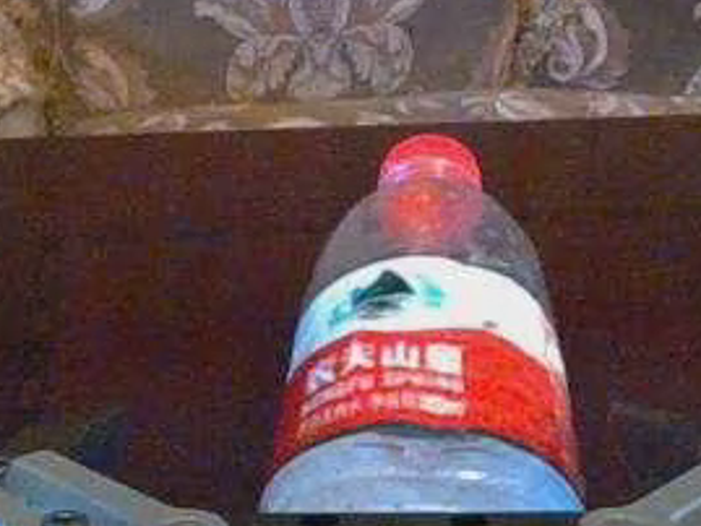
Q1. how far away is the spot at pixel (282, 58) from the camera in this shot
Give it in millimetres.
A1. 1308mm, roughly.

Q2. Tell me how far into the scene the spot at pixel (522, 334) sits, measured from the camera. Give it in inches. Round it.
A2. Depth: 9in.

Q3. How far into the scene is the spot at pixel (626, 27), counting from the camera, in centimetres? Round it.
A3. The spot at pixel (626, 27) sits about 136cm away.

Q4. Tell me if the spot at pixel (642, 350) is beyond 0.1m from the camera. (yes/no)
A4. Yes.

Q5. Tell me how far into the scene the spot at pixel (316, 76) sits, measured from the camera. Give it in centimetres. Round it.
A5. Around 133cm.

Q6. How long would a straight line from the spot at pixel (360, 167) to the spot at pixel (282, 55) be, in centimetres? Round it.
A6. 94cm

